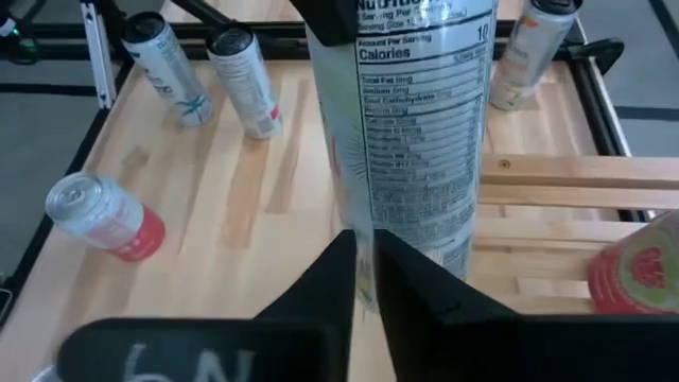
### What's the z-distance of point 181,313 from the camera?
From the lens, point 181,313 is about 15.5 inches away.

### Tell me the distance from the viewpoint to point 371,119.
Measured from the camera, point 371,119 is 4.1 inches away.

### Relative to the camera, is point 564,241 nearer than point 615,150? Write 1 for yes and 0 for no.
1

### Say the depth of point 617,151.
In camera coordinates, point 617,151 has a depth of 17.1 inches.

